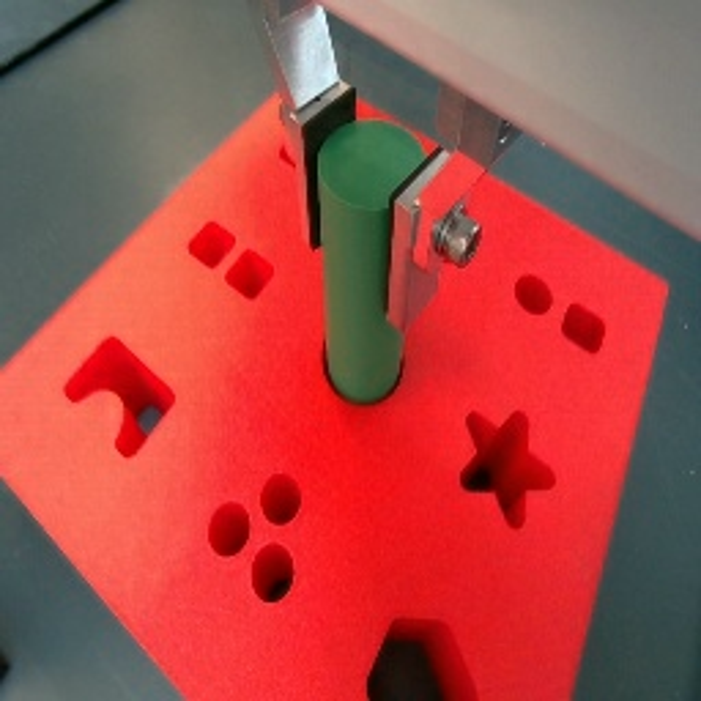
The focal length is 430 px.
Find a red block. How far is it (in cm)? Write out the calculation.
Location: (179, 431)
Endpoints: (25, 350), (618, 498)
Span in the image = √((618 - 25)² + (498 - 350)²) = 611 px
Physical span ≈ 24.6 cm
Depth = focal length · physical span / span in the image = 430 · 24.6 / 611 = 17.3 cm
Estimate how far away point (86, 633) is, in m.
0.181
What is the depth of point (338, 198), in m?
0.118
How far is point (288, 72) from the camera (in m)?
0.120
